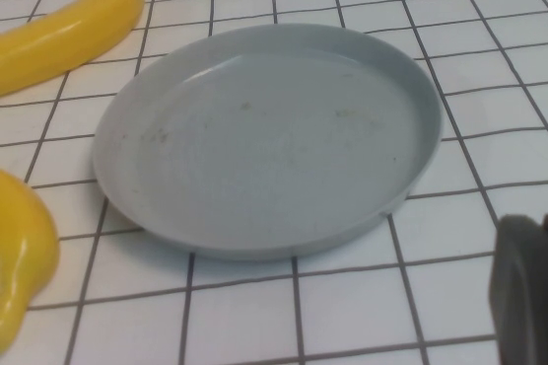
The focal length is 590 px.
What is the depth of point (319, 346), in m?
0.240
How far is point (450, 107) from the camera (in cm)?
34.6
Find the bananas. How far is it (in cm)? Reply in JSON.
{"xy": [20, 256], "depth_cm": 25.6}
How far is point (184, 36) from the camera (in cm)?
42.3
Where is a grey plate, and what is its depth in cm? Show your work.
Pixel: (267, 132)
Endpoints: (94, 142), (438, 142)
Size in pixels = 438 − 94 = 344 px
True size ≈ 18.0 cm
Distance from the camera = focal length × true size ÷ size in pixels = 590 × 18.0 ÷ 344 = 30.9 cm
